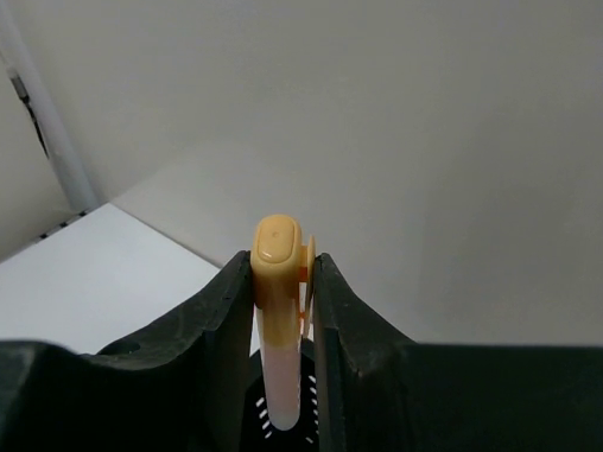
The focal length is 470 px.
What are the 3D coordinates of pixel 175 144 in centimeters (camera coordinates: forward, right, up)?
(44.2, -12.1, 7.8)

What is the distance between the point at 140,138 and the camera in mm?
484

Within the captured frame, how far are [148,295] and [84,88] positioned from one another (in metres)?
0.240

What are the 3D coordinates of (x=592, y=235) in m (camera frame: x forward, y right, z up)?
(0.223, 0.141, -0.004)

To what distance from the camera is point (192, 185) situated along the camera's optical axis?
463 mm

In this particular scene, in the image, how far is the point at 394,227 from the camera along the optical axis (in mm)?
310

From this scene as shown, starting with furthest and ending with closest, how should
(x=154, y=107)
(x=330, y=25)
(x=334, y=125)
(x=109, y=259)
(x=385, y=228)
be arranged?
(x=109, y=259)
(x=154, y=107)
(x=385, y=228)
(x=334, y=125)
(x=330, y=25)

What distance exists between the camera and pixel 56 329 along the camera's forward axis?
0.479m

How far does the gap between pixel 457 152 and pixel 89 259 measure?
468 millimetres

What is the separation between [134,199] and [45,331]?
0.609 feet

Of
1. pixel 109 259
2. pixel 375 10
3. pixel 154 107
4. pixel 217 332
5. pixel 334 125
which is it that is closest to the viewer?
pixel 217 332

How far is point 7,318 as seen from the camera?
496mm

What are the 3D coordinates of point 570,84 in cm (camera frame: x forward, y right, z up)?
(19.2, 11.3, 5.9)

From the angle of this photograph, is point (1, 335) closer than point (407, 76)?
No

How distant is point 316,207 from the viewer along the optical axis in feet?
1.157

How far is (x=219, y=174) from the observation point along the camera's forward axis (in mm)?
420

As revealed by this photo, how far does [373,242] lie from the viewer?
13.10 inches

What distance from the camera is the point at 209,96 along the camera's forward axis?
14.29 inches

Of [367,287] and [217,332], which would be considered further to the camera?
[367,287]

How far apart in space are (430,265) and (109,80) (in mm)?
358

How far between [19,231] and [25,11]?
0.935 feet

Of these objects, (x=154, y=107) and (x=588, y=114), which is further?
(x=154, y=107)

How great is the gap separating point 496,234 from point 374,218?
84mm
